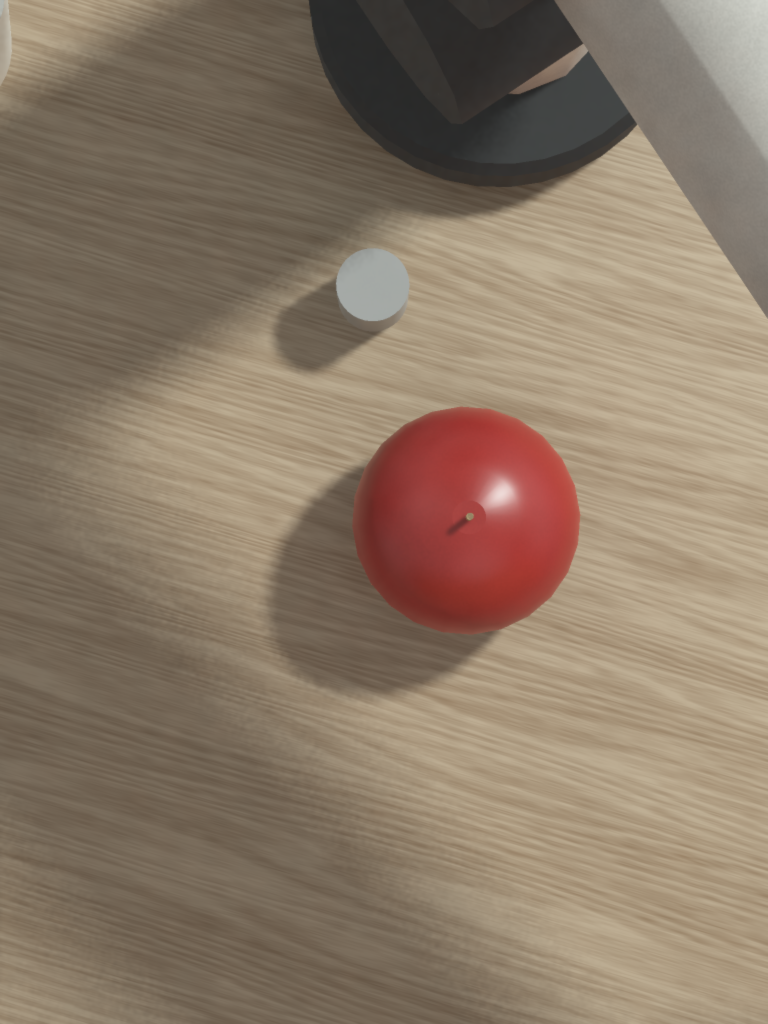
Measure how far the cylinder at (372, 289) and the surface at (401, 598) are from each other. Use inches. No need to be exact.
5
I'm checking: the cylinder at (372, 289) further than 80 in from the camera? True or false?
False.
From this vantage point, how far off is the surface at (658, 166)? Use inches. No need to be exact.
43
